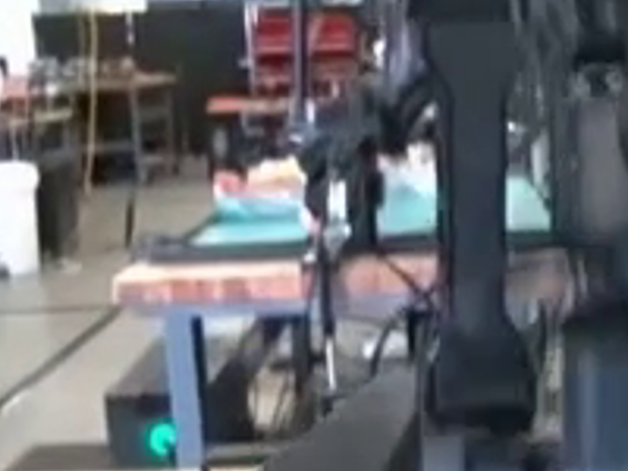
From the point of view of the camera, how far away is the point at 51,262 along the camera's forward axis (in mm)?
5842

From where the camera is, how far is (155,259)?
1933 millimetres

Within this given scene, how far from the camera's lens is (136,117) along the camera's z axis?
558.8 cm

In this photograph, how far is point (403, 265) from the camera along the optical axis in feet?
5.912

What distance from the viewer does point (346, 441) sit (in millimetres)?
85

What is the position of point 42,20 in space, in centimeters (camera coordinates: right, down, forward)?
(-135.8, -110.0, 546.9)

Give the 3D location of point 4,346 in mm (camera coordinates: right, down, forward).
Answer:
(-1292, 476, 4574)

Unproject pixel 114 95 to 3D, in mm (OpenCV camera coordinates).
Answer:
(-1019, -734, 5569)

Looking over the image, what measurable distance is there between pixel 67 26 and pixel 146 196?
952 mm

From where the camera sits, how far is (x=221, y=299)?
5.849ft

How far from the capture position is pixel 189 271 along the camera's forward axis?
6.014 ft

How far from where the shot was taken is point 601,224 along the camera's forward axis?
29.8 cm

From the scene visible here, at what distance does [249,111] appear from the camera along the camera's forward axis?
5547 millimetres
